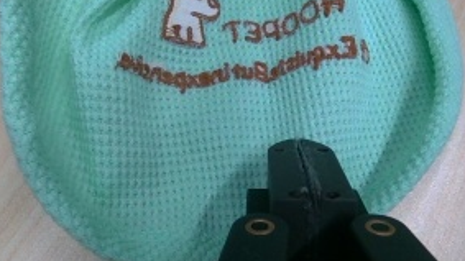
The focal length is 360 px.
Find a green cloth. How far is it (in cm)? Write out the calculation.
Pixel: (189, 56)
Opposite edges: (4, 112), (457, 112)
Apparent span = 457 - 4 = 453 px
Real span ~ 13.5 cm
Depth = focal length * real span / apparent span = 360 * 13.5 / 453 = 10.7 cm
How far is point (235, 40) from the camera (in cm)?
12.5
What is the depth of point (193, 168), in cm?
9.5
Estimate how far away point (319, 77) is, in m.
0.117
